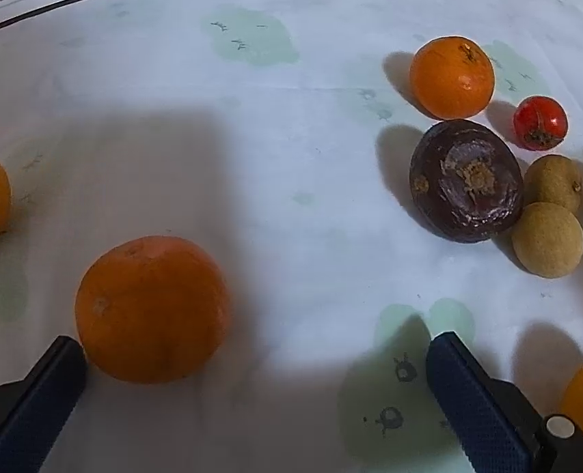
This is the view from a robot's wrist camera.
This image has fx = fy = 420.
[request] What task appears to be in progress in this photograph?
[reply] A gripper appears to be approaching a round orange fruit in order to pick it up.
[request] How far back is point (581, 139) relative to point (242, 258), as seen by the camera? Roughly is fine. Tell me briefly.
[reply] Looks like 5 centimeters.
[request] Estimate the true distance between the large orange @ (151, 308) and point (581, 139). Roughly is fine. Answer in a sentence.
[reply] It's about 22 centimeters.
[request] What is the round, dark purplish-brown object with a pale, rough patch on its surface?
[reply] It appears to be a mangosteen.
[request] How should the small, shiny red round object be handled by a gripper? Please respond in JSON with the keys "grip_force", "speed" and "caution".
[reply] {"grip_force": "light", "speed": "slow", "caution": "Avoid squeezing it, as it may bruise or burst."}
[request] How far away does the large orange @ (151, 308) sit from the point where this was shot? Roughly is fine. Tell me briefly.
[reply] Maybe 9 centimeters.
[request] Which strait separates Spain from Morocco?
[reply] The Strait of Gibraltar.
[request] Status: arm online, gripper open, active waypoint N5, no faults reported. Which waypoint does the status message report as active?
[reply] Waypoint N5.
[request] Camera-to-point (342, 70) range? Roughly is fine. Answer in a sentence.
[reply] It's about 19 centimeters away.
